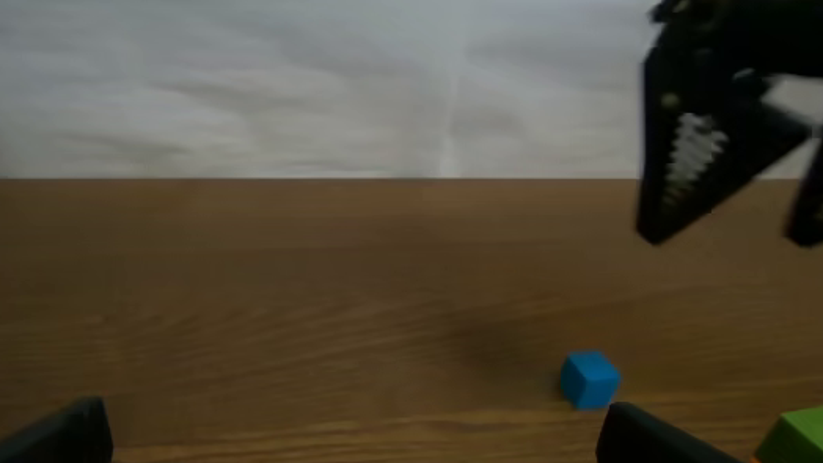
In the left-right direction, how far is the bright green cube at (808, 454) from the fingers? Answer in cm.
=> right by 19.2 cm
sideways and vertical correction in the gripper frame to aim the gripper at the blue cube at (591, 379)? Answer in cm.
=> right by 14.7 cm; down by 15.3 cm
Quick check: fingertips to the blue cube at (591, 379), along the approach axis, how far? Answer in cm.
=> 19.8 cm
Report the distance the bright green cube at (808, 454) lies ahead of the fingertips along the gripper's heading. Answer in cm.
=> 9.6 cm
